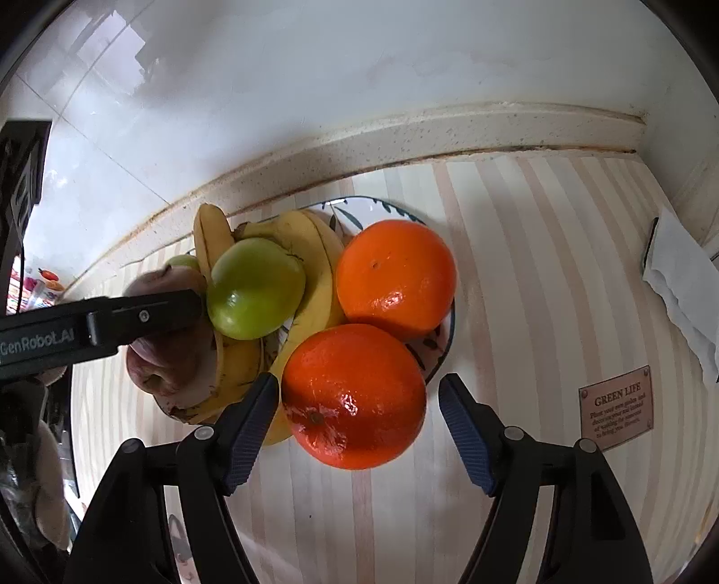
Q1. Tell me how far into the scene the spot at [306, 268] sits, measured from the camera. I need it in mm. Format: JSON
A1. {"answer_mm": 165}

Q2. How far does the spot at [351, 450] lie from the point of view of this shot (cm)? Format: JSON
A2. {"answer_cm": 9.4}

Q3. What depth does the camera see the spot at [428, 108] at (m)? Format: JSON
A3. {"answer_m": 0.181}

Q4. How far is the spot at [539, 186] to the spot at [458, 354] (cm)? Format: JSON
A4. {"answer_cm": 15.9}

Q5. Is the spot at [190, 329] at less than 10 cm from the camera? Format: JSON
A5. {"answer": false}

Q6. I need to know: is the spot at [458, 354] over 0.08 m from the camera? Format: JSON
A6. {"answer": true}

